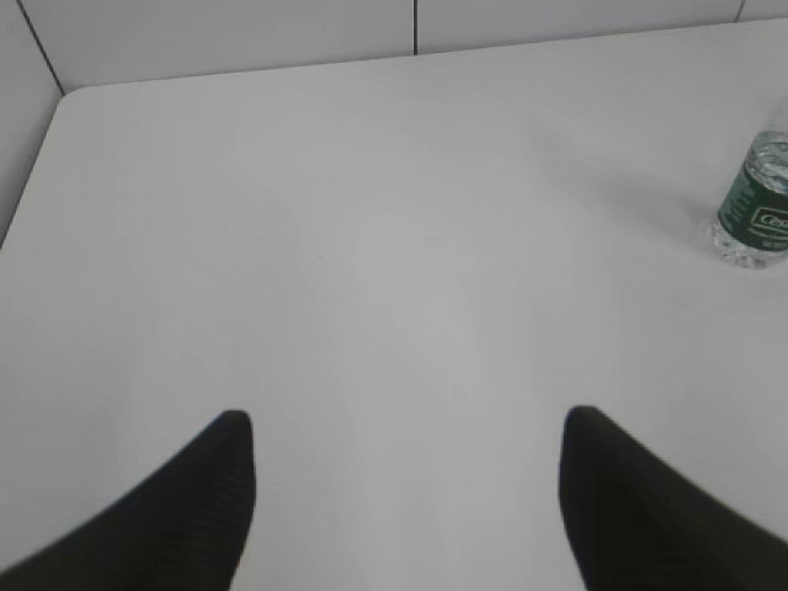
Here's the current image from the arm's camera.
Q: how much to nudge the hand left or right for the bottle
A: 0.253m right.
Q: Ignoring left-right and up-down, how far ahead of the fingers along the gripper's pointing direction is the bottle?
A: 0.328m.
